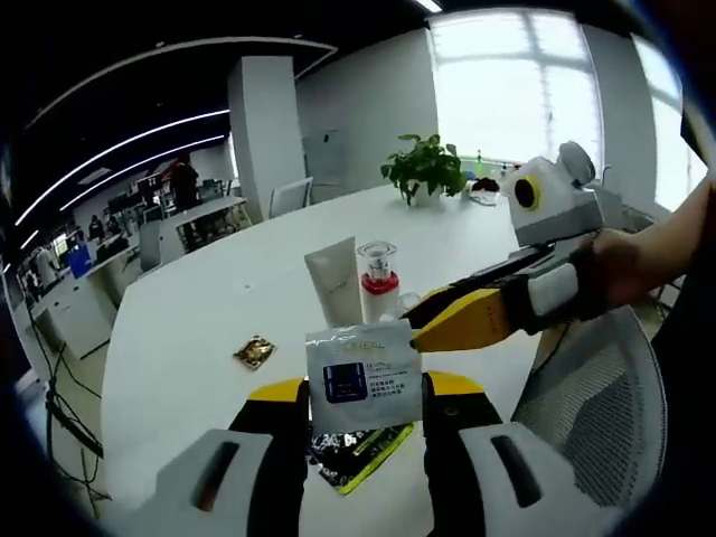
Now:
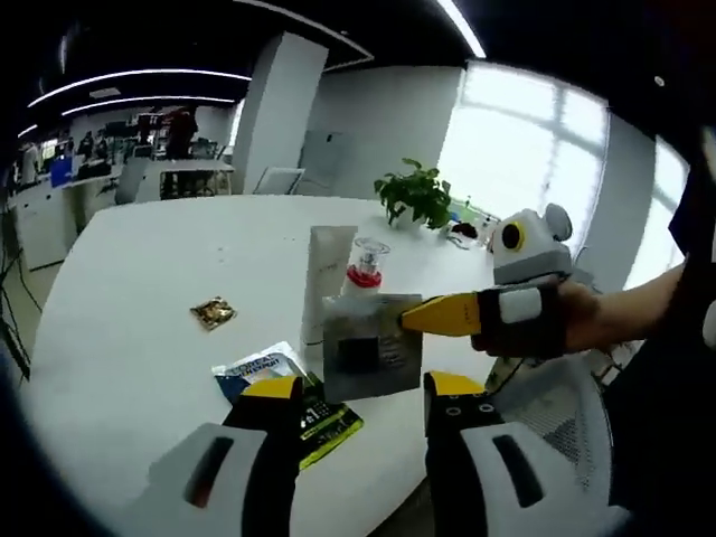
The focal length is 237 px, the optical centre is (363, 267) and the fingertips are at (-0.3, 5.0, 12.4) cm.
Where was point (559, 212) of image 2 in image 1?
[574, 149]
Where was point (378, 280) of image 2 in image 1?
[395, 281]
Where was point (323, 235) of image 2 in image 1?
[320, 259]
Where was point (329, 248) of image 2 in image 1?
[329, 271]
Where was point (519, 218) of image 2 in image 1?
[530, 171]
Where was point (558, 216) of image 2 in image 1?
[574, 154]
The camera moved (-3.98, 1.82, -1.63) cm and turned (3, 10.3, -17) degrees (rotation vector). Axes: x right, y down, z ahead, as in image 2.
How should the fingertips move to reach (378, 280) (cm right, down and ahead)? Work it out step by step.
Match in image 1: (395, 281)
Lens distortion: small
Corrected for the turn = (395, 281) rotated by (-3, -10.3, 17) degrees = (346, 296)
Disparity in x = 346 - 378 = -32 px
Pixels from centre = 346 - 363 = -17 px
Depth = (focal length * move right - pixels from centre * move ahead) / disparity = (237 * (-3.98) - (-17) * (-1.63)) / (-32) = (-943.26 - 27.71) / (-32) = -970.97 / (-32) = 30.3 cm
Right of the camera = (x - centre x) * depth / focal length = (378 - 363) * 30.3 / 237 = 1.9 cm
Down from the camera = (y - centre y) * depth / focal length = (280 - 267) * 30.3 / 237 = 1.7 cm
Offset = (right, down, depth) - fingertips = (1.9, 1.7, 30.3) - (-0.3, 5.0, 12.4) = (2.2, -3.3, 17.9) cm
Between the fingers? no
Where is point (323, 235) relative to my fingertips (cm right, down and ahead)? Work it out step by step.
Match in image 1: (320, 259)
Lens distortion: small
Corrected for the turn = (320, 259) rotated by (-3, -10.3, 17) degrees = (277, 252)
Disparity in x = 277 - 323 = -46 px
Pixels from centre = 277 - 363 = -86 px
Depth = (focal length * move right - pixels from centre * move ahead) / disparity = (237 * (-3.98) - (-86) * (-1.63)) / (-46) = (-943.26 - 140.18) / (-46) = -1083.44 / (-46) = 23.6 cm
Right of the camera = (x - centre x) * depth / focal length = (323 - 363) * 23.6 / 237 = -4.0 cm
Down from the camera = (y - centre y) * depth / focal length = (235 - 267) * 23.6 / 237 = -3.2 cm
Offset = (right, down, depth) - fingertips = (-4.0, -3.2, 23.6) - (-0.3, 5.0, 12.4) = (-3.7, -8.2, 11.2) cm
Between the fingers? no
